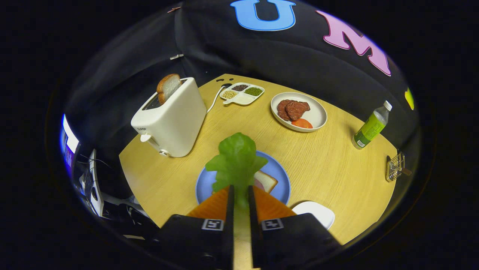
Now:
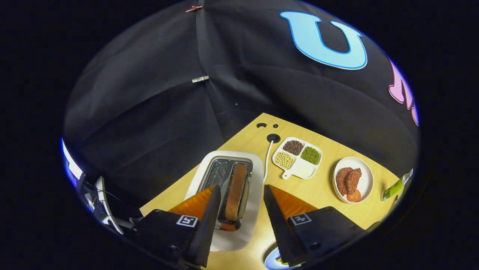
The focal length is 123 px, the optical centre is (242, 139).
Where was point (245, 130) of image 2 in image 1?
[206, 84]
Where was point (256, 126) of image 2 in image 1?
[216, 81]
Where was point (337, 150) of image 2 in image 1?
[283, 90]
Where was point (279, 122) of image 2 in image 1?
[235, 77]
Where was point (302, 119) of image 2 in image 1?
[255, 73]
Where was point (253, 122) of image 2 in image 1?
[215, 79]
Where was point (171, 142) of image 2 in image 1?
hidden
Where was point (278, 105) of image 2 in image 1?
[235, 66]
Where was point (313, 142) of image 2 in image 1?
[259, 85]
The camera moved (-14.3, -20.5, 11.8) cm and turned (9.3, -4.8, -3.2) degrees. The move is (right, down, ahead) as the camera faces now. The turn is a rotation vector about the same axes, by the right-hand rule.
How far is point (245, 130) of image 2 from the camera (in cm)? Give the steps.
In image 1: (206, 84)
Lens distortion: too large to triangulate
Estimated depth ≈ 54.9 cm
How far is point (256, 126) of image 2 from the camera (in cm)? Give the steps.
In image 1: (216, 81)
Lens distortion: too large to triangulate
Estimated depth ≈ 56.0 cm
